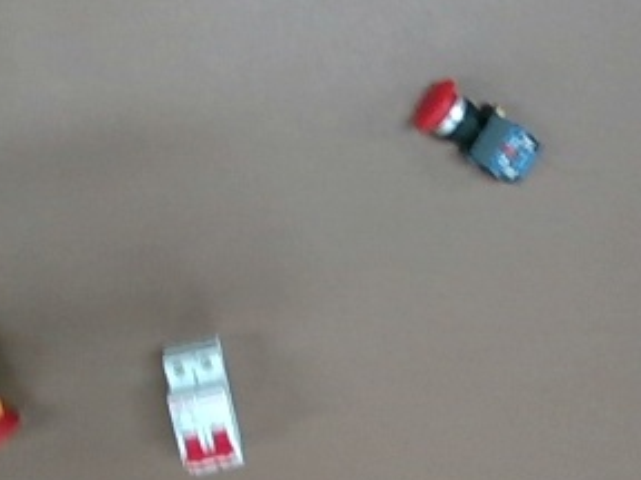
camera depth of point (497, 387): 62 cm.
camera depth of point (441, 141): 57 cm.
camera depth of point (18, 176): 54 cm.
camera depth of point (18, 105): 54 cm.
camera depth of point (61, 198): 55 cm.
camera depth of point (557, 27): 57 cm.
point (490, 336) camera distance: 61 cm.
point (18, 105) to point (490, 336) straight line: 35 cm.
